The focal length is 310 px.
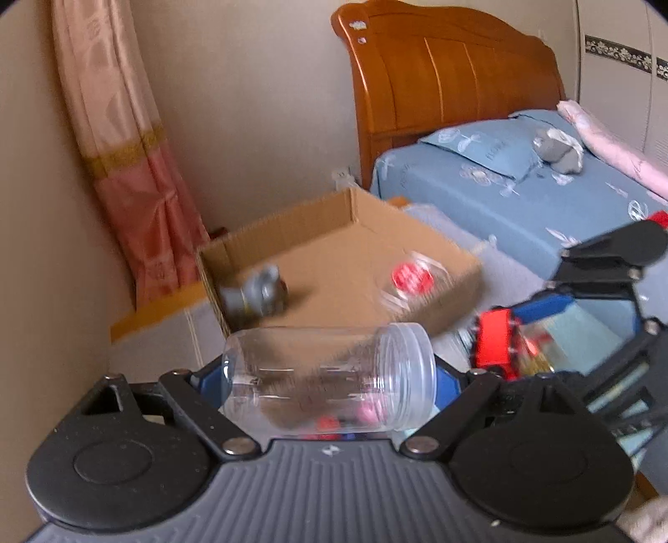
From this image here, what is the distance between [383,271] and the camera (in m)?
0.394

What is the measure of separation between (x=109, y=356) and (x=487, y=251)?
56.9 cm

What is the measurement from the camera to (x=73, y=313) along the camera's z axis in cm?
37.1

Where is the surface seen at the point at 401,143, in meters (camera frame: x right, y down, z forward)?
(0.270, -0.531, 1.097)

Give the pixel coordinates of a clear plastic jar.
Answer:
(330, 376)

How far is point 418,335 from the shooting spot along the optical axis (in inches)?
4.73

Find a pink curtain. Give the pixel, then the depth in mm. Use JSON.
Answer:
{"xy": [125, 167], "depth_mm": 577}

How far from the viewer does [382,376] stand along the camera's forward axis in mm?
116

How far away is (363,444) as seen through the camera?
5.8 centimetres

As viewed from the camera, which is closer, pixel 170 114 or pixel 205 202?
pixel 170 114

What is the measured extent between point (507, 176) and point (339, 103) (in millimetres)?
694

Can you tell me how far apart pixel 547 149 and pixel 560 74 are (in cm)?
140.6

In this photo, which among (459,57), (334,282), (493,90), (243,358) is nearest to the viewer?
(243,358)

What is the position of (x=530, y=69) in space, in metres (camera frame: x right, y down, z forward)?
(1.167, -1.245, 1.220)

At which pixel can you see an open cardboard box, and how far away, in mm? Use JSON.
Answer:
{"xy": [418, 234], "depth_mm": 369}

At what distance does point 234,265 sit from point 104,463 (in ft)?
1.292

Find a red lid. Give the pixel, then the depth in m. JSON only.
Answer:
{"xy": [413, 276], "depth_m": 0.320}

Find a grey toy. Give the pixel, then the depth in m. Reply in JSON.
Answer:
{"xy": [259, 293], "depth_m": 0.322}

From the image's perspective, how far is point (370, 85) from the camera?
3.048 feet

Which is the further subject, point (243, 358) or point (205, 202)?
point (205, 202)

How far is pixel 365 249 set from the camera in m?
0.435

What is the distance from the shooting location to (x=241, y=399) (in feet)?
0.389
